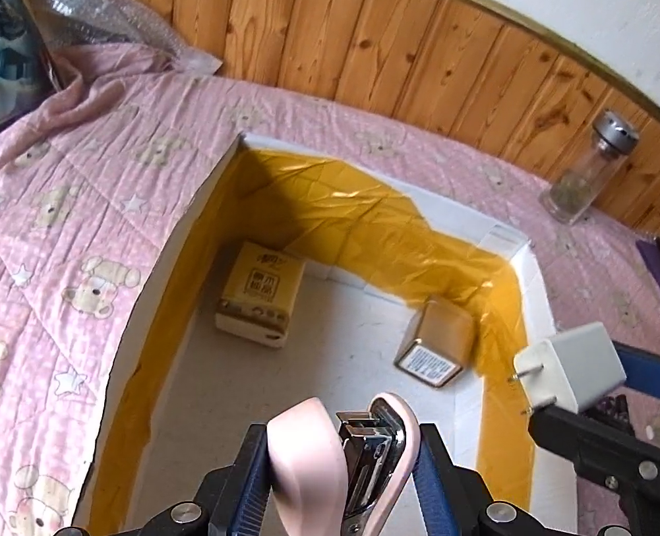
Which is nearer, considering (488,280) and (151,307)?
(151,307)

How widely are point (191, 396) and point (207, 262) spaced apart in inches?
3.72

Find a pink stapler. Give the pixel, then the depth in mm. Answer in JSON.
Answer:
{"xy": [308, 486], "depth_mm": 92}

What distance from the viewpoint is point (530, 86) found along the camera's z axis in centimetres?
49.9

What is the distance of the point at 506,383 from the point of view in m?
0.26

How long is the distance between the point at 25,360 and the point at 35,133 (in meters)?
0.29

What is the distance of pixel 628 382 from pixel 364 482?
0.411ft

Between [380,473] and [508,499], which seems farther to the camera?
[508,499]

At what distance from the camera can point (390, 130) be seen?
0.56m

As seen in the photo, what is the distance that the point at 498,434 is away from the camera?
24.0 cm

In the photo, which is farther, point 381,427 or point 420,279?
point 420,279

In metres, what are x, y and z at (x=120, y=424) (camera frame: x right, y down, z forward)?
(-0.098, 0.068, 0.160)

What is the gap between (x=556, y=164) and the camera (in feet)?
1.90

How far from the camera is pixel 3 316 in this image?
10.16 inches

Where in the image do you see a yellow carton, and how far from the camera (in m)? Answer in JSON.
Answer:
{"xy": [259, 295], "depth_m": 0.293}

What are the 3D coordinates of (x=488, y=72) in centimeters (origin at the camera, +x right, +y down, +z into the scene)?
(21.9, -28.5, 50.2)

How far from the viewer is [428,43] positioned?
0.49 meters

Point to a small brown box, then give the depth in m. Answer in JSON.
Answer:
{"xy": [434, 341], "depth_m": 0.289}

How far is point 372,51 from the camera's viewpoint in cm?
51.8

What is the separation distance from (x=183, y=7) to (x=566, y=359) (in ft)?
2.08
